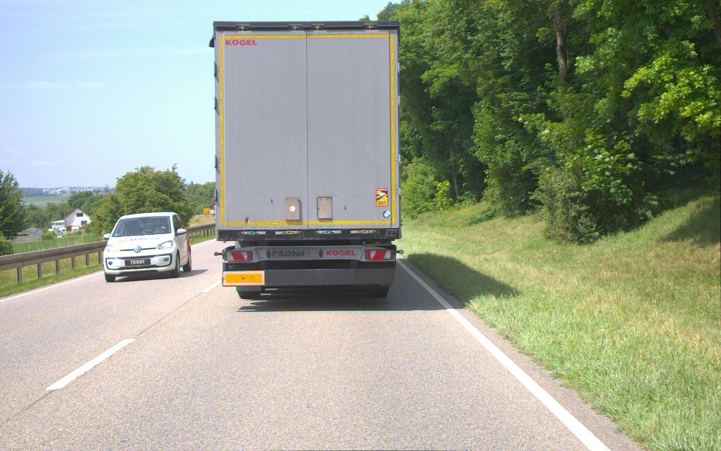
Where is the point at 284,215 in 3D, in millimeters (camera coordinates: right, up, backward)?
(-973, 66, -17084)

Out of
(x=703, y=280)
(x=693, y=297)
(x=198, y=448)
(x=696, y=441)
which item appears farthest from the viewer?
(x=703, y=280)

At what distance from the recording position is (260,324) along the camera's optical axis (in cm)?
1614

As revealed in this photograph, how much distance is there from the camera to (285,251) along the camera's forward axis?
1718cm

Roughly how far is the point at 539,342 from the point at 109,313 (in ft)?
25.6

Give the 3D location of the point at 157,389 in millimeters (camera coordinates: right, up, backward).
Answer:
(-1640, -1368, -10540)

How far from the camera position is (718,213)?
32.8 metres

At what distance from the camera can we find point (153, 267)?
2905cm

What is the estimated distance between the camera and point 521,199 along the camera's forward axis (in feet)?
203

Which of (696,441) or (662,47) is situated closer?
(696,441)

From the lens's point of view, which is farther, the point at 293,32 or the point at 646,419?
the point at 293,32

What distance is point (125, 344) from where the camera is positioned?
46.1ft

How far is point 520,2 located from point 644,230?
1132cm

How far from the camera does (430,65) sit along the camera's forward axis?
78153 mm

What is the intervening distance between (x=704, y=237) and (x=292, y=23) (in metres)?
15.1

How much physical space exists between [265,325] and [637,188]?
2131 cm

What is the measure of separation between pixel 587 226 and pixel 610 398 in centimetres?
2713

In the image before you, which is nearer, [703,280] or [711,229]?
[703,280]

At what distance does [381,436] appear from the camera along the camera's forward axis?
331 inches

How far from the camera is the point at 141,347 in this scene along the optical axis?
13706 millimetres

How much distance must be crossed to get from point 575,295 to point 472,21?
3120 centimetres

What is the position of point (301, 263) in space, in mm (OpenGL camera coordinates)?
(-800, -597, -18165)

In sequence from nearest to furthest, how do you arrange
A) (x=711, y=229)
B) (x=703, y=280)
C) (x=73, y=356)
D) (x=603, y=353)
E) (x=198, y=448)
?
(x=198, y=448) → (x=603, y=353) → (x=73, y=356) → (x=703, y=280) → (x=711, y=229)
